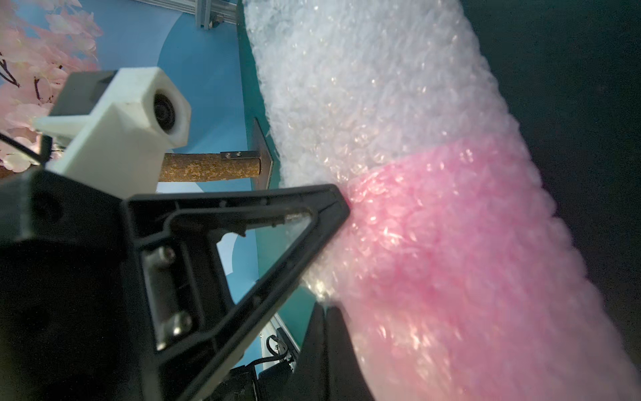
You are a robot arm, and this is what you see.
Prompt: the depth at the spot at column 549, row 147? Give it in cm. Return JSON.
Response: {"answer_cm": 10.0}

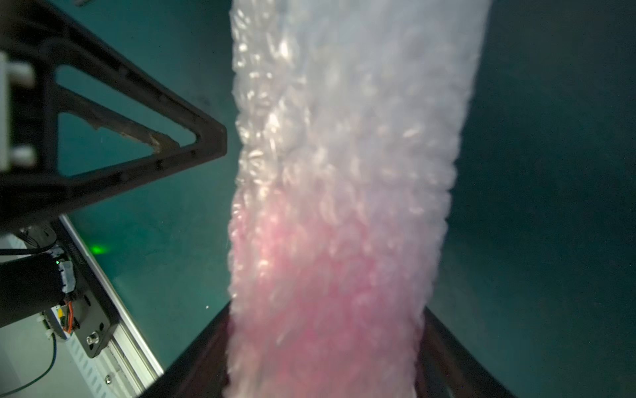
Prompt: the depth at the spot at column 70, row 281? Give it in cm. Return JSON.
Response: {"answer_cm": 26.2}

